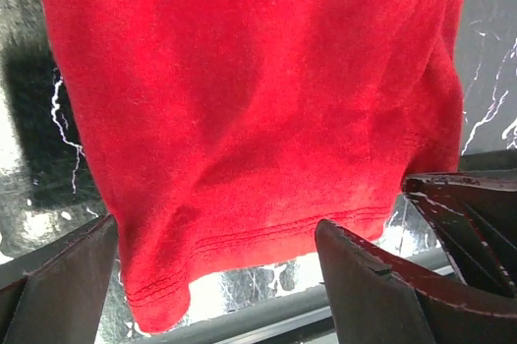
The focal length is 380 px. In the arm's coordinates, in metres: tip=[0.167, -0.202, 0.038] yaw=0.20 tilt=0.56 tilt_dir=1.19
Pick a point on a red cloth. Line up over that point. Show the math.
Red cloth: at (260, 86)
Spot straight below the gripper: (202, 208)
Error right in the image ≈ 0.024 m
Error up in the image ≈ 0.051 m
Image right, in the arm's axes = (cos(yaw), sin(yaw)) = (cos(0.20), sin(0.20)) = (0.980, 0.199)
Image up, in the arm's axes = (-sin(yaw), cos(yaw)) = (-0.199, 0.980)
Move = error right * image right + error up * image up = 0.024 * (0.980, 0.199) + 0.051 * (-0.199, 0.980) = (0.013, 0.055) m
Target = tip + move = (0.167, -0.202) + (0.013, 0.055) = (0.180, -0.147) m
Distance to move = sqrt(0.013^2 + 0.055^2) = 0.057 m
Lined up already (within 0.02 m)? 0.057 >= 0.02, so no
